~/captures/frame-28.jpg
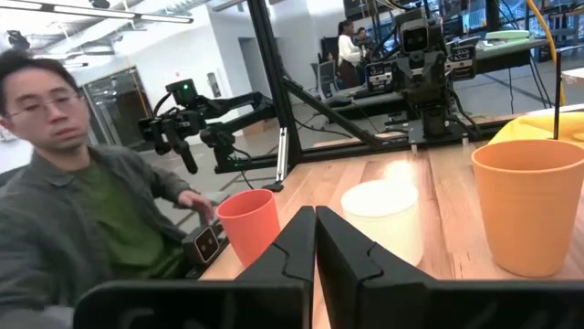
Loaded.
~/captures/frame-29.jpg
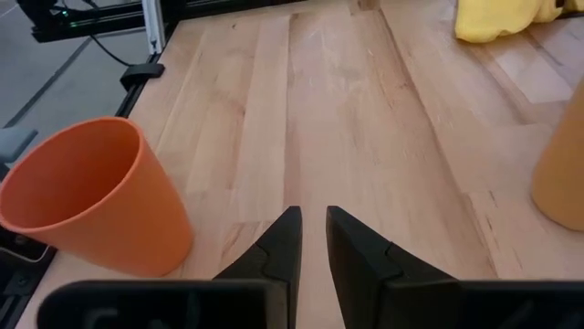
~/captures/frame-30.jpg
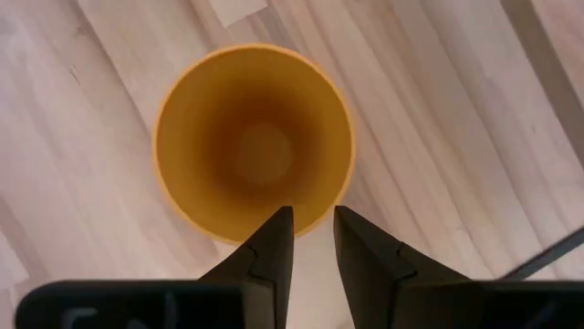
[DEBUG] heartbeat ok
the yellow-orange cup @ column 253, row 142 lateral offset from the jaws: 40 mm to the left
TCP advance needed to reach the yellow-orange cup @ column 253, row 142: 136 mm
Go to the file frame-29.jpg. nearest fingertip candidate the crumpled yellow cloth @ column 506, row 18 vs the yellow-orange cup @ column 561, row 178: the yellow-orange cup
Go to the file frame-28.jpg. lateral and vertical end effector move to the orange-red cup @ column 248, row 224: 60 mm to the left, then 137 mm down
